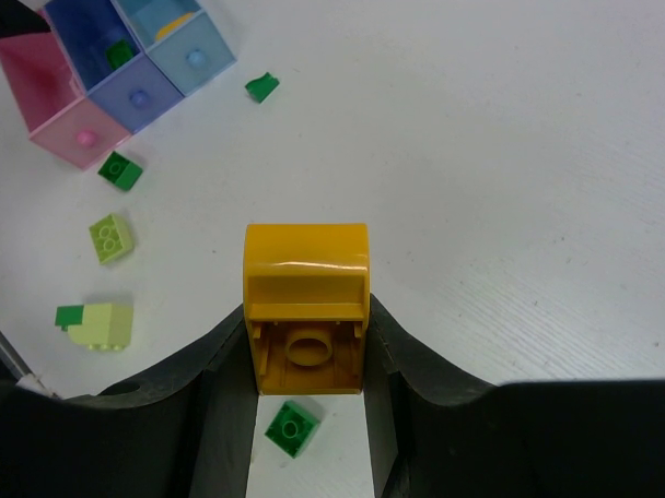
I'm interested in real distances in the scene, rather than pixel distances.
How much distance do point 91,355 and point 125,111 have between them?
0.261 m

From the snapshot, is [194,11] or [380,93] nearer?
[380,93]

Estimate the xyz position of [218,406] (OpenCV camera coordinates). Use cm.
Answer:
(-2.3, 3.1, 8.5)

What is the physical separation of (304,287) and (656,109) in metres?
0.407

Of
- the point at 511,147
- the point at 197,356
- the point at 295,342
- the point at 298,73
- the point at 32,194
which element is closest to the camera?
the point at 197,356

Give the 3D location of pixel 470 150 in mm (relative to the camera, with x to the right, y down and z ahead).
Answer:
(127, -91, 398)

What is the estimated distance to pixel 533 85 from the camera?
0.402m

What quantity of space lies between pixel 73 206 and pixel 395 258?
0.371m

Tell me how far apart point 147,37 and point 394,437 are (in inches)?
23.15

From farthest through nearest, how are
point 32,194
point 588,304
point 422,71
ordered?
1. point 32,194
2. point 422,71
3. point 588,304

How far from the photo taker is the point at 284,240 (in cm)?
11.1

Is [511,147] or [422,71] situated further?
[422,71]

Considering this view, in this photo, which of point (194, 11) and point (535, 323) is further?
point (194, 11)

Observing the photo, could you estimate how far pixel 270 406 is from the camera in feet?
1.230

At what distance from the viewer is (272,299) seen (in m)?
0.114

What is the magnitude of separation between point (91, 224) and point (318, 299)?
449mm

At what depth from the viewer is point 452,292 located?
0.367m

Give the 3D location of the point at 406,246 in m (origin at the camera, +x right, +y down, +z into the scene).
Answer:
(0.066, -0.002, 0.387)

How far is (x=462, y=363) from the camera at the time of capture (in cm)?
35.0

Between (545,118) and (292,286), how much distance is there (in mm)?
368

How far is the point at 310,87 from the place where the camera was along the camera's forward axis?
458 millimetres

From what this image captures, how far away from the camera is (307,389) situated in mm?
129

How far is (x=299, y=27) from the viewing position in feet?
1.589
